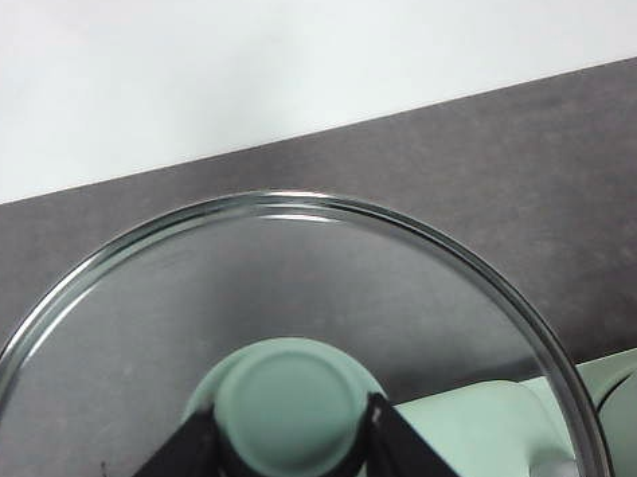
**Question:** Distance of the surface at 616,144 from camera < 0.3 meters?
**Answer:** no

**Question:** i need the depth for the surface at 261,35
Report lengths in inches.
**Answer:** ~20.5 inches

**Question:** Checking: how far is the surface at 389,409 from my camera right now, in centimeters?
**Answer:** ~11.0 centimeters

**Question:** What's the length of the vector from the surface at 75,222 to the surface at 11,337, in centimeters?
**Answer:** ~44.6 centimeters

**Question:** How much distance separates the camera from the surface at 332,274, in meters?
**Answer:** ~0.458 meters

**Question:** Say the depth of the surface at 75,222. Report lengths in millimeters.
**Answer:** ~573 millimeters

